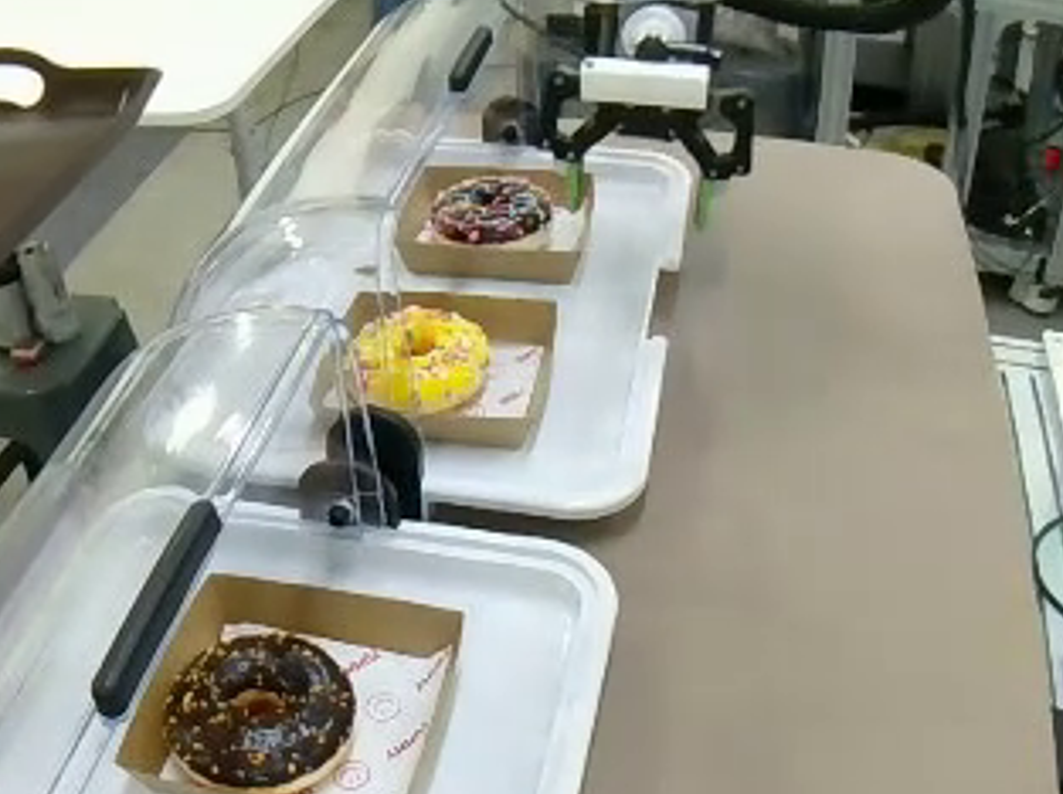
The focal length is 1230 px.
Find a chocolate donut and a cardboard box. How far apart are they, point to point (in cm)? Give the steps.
Chocolate donut: at (259, 714), depth ≈ 58.7 cm
Cardboard box: at (382, 615), depth ≈ 63.6 cm
Offset across the image ≈ 7.4 cm
Depth offset = 63.6 − 58.7 = 4.9 cm
Total distance = √(offset across the image² + depth offset²) = √(7.4² + 4.9²) = 8.9 cm
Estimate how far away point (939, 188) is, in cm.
98.1
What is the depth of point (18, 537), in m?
0.475
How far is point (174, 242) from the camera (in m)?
2.496
